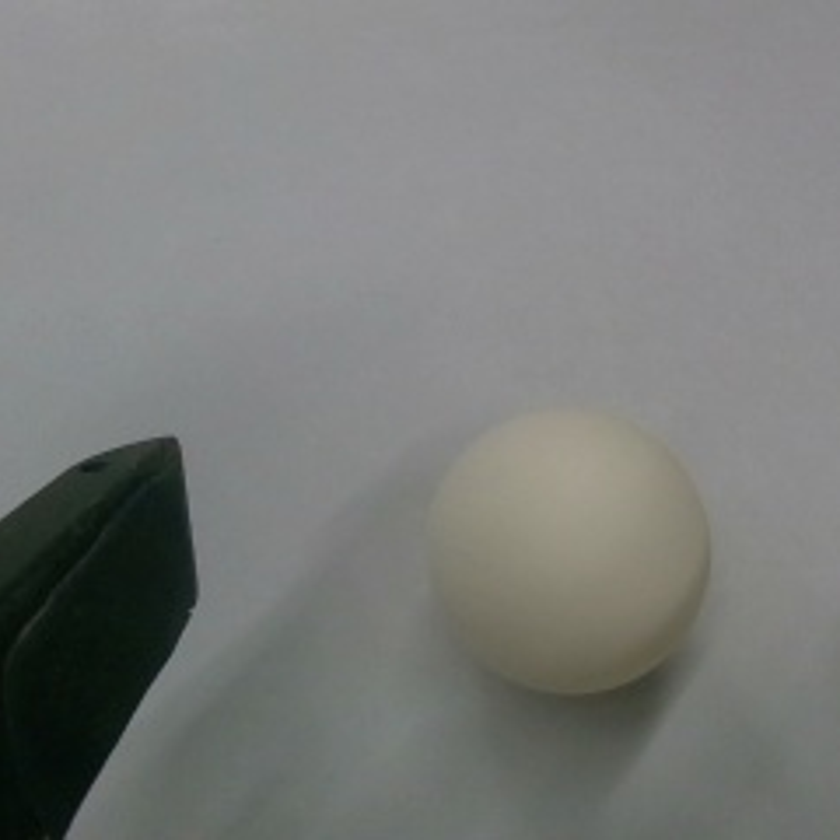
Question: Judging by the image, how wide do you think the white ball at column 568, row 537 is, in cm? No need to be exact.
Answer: 4

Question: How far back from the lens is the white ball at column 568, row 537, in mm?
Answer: 95

